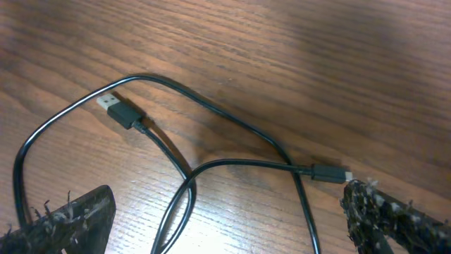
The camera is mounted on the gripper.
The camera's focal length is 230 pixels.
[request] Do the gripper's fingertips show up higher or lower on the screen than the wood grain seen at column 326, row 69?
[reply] lower
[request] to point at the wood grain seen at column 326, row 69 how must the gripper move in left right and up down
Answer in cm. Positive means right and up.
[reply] [+7.6, +3.9]
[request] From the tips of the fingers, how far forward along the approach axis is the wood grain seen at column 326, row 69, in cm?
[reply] 10.0
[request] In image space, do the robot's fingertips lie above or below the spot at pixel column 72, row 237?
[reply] above
